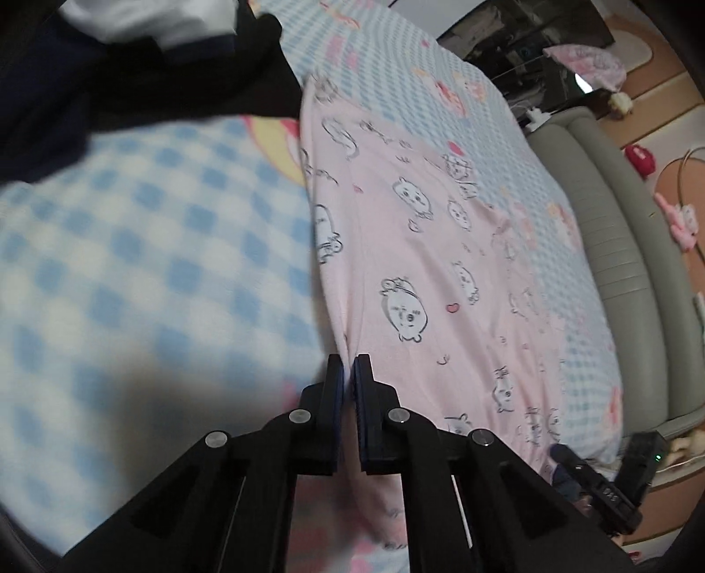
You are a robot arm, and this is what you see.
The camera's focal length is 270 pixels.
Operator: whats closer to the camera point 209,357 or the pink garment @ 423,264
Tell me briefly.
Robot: Point 209,357 is nearer the lens.
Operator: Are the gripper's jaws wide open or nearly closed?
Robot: Nearly closed
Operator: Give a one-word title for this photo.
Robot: Laundry
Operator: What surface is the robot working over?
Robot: A blue and white checked cloth
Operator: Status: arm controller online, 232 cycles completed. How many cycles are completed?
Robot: The arm controller has completed 232 cycles.
